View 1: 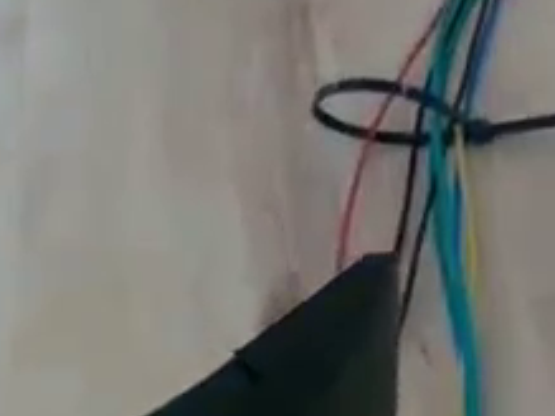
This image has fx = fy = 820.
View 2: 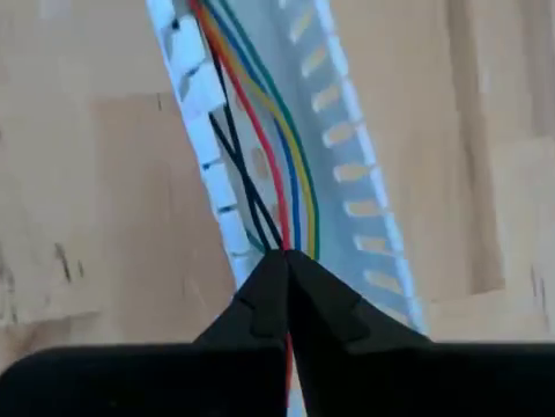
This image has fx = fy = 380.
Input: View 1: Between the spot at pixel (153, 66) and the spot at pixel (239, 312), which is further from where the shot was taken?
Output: spot at pixel (153, 66)
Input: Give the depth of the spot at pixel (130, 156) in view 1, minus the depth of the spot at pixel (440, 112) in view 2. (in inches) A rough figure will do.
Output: 6
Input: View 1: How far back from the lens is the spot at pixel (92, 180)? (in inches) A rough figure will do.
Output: 13
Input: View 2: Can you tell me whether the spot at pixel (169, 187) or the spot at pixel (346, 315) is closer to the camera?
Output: spot at pixel (346, 315)
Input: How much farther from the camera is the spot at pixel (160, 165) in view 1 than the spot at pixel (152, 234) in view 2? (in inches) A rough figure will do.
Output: 7
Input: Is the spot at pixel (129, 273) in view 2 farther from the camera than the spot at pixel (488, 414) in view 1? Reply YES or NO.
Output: NO.
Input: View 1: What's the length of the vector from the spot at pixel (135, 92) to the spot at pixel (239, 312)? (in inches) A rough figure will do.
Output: 4
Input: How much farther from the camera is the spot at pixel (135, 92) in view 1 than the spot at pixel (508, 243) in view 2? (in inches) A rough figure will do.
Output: 6
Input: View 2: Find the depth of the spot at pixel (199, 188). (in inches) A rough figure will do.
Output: 6
